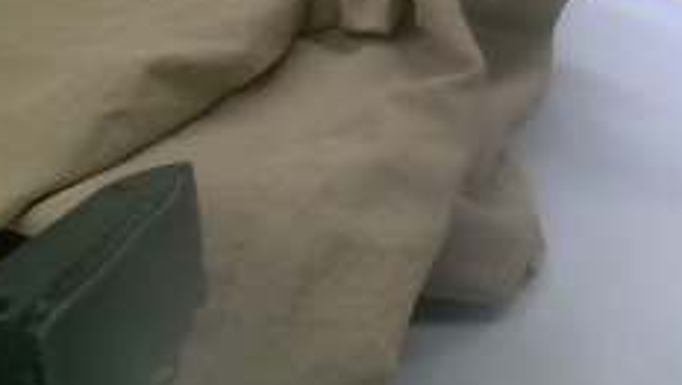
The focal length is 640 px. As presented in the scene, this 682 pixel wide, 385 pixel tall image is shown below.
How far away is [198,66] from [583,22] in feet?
0.83

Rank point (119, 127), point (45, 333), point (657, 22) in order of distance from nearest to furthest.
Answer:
1. point (45, 333)
2. point (119, 127)
3. point (657, 22)

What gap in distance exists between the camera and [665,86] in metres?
0.28

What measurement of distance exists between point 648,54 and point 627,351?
0.19 meters

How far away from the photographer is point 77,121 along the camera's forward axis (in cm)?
16.0

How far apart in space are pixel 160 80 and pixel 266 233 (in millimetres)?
64

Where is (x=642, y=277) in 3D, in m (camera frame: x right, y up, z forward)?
(0.097, -0.028, 0.196)

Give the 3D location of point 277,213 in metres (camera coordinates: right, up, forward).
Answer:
(-0.011, -0.004, 0.125)

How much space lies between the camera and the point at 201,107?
17.1 centimetres

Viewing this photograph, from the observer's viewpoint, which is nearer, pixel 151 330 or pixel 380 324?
pixel 151 330

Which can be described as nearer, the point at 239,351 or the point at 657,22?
the point at 239,351

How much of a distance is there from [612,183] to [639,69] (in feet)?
0.33

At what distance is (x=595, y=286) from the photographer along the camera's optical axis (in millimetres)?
195

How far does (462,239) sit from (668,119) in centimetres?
15.0

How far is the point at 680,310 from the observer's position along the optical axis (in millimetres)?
185

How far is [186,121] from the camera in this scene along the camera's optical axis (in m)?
0.17

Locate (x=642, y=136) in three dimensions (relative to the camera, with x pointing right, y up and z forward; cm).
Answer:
(12.7, 2.3, 25.3)

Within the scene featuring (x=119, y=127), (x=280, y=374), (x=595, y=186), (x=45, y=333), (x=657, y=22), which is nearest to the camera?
(x=45, y=333)

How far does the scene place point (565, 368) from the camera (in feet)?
0.57

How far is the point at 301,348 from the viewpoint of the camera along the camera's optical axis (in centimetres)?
11.5

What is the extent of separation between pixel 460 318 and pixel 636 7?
0.857ft

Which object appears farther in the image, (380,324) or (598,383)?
(598,383)

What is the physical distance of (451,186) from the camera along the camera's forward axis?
141mm
